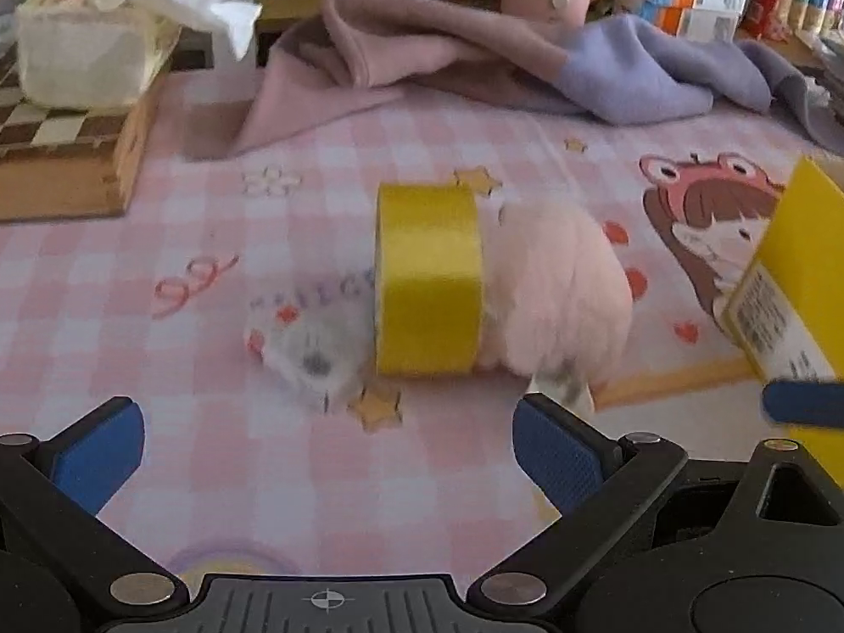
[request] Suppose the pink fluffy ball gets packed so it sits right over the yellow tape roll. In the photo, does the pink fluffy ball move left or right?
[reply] left
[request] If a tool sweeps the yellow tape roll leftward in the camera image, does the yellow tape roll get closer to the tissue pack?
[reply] yes
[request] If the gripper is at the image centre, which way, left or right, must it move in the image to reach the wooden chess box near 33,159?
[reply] left
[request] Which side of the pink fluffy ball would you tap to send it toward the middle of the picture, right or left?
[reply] right
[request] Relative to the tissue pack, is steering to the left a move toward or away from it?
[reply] toward
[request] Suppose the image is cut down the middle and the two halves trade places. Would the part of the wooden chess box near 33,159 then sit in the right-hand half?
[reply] yes
